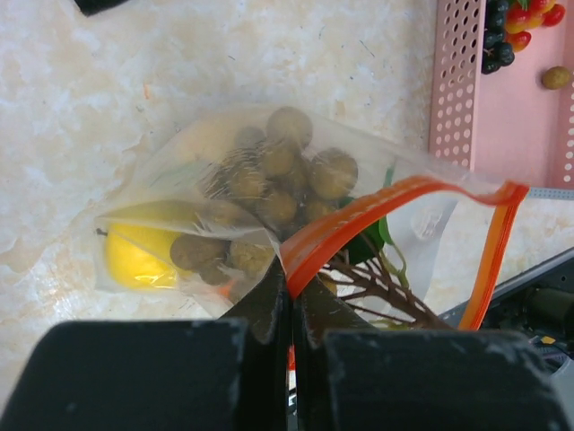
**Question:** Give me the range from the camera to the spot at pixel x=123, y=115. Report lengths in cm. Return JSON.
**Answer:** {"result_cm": 33.7}

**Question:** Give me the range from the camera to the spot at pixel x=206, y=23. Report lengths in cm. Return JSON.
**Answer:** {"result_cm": 35.0}

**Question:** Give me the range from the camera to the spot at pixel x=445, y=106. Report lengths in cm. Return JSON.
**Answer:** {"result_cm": 38.6}

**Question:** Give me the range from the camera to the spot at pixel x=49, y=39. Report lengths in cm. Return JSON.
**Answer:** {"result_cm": 31.8}

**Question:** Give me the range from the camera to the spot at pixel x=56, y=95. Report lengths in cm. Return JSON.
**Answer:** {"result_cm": 32.2}

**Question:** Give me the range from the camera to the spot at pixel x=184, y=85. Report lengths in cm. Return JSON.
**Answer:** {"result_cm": 34.9}

